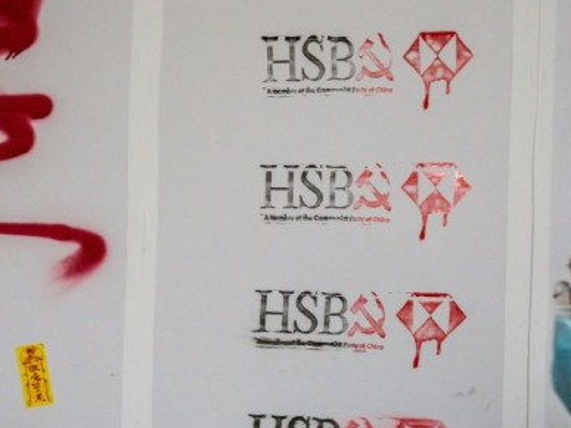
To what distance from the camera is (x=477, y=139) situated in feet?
7.48

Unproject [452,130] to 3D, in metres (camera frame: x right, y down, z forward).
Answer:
(0.38, -0.19, 2.29)

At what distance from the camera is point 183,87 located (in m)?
2.39

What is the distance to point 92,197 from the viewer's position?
7.93ft

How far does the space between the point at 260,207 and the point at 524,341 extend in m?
0.68

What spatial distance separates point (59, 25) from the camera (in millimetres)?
2464

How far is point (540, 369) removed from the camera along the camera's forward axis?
7.31 feet

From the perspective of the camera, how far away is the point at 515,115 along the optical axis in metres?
2.27

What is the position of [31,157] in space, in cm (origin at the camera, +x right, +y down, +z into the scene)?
(-61, -13, 245)

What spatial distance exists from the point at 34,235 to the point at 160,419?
1.75ft

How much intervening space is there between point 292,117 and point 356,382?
2.08 ft

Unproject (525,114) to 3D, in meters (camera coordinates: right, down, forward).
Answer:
(0.54, -0.23, 2.26)

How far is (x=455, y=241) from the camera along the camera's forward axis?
227 centimetres

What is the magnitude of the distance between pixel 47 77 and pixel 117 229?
41cm

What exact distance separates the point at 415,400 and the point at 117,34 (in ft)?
3.65

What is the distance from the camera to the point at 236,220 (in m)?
2.36

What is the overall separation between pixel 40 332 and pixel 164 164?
500 mm

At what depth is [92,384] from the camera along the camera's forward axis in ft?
7.83
